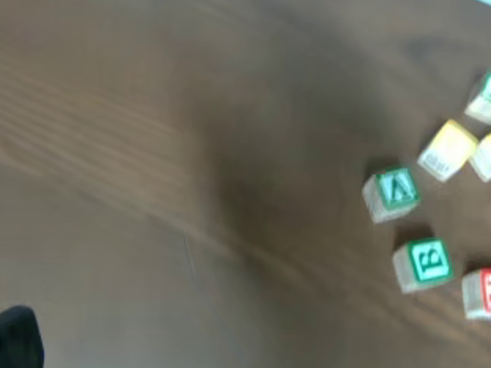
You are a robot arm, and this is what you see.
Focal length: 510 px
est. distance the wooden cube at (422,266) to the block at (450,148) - 0.10 m
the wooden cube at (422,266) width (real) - 0.04 m
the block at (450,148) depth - 0.41 m
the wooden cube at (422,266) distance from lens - 0.37 m
